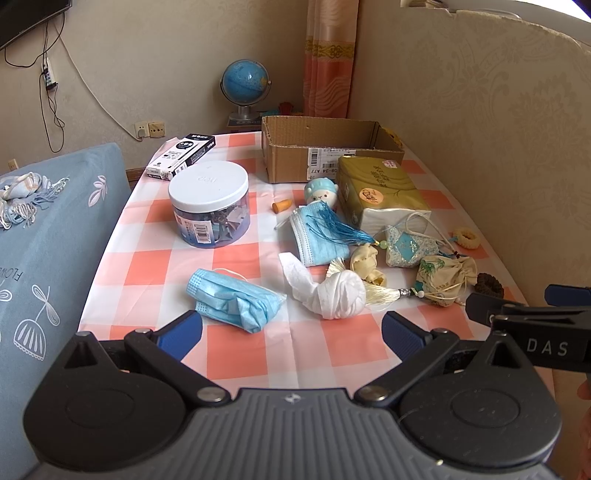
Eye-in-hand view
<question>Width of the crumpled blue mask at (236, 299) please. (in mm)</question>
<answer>44 mm.</answer>
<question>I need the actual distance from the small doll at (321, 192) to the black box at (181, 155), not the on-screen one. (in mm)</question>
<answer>286 mm.</answer>
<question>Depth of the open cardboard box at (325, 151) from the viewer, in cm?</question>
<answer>39.6 cm.</answer>
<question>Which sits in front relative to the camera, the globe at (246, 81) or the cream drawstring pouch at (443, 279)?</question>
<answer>The cream drawstring pouch.</answer>
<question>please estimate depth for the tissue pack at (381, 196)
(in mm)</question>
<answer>319 mm.</answer>
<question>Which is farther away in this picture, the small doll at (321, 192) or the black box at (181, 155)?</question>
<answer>The black box.</answer>
